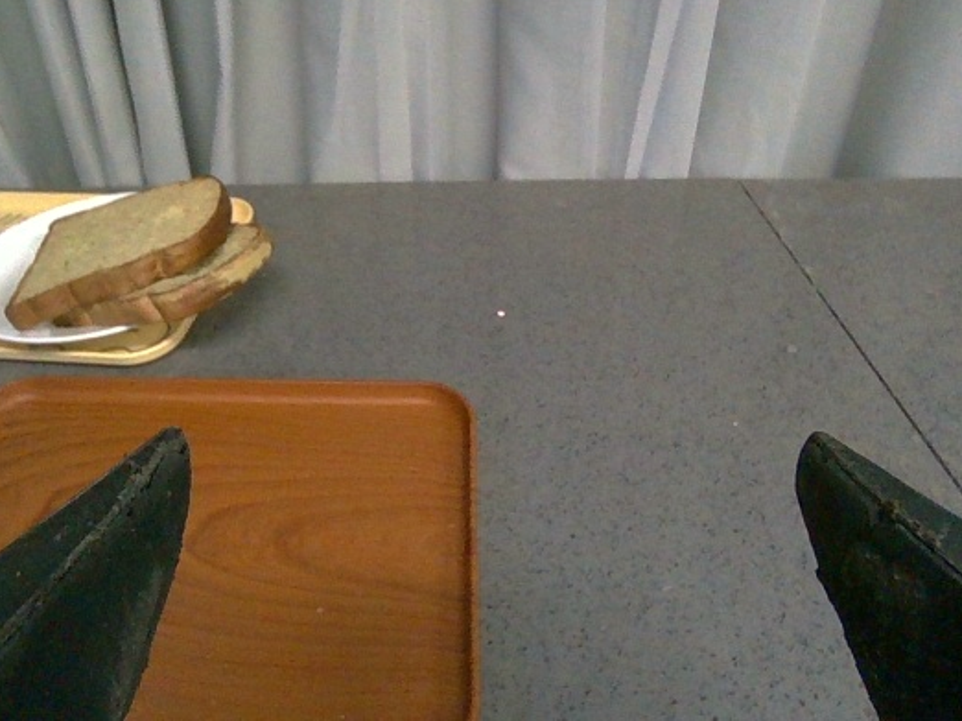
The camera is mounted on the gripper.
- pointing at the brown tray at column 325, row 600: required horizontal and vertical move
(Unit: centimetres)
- 5.9 centimetres to the left, 22.8 centimetres down
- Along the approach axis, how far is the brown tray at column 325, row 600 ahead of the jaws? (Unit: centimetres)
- About 14.7 centimetres
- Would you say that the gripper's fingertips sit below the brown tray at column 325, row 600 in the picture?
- No
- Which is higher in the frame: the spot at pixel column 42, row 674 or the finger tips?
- The finger tips
